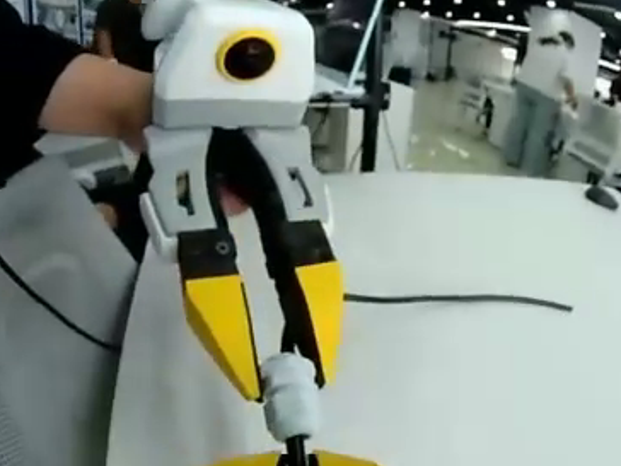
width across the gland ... 2.0 cm
